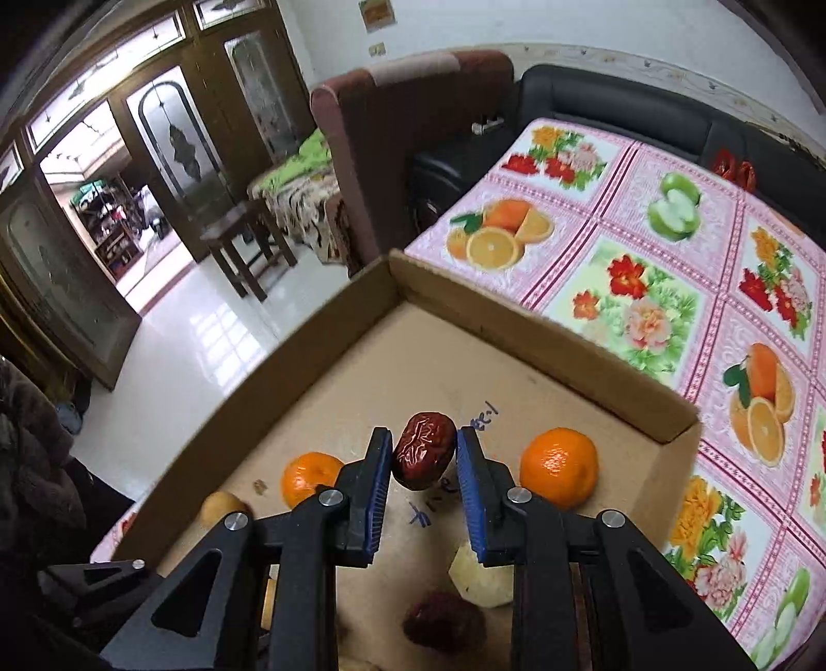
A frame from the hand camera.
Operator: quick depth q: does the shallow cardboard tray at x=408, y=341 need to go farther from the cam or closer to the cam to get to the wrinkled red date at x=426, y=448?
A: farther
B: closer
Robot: B
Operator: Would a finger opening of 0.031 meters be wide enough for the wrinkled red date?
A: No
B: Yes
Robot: B
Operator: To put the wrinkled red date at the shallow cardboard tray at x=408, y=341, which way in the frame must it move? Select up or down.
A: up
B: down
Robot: A
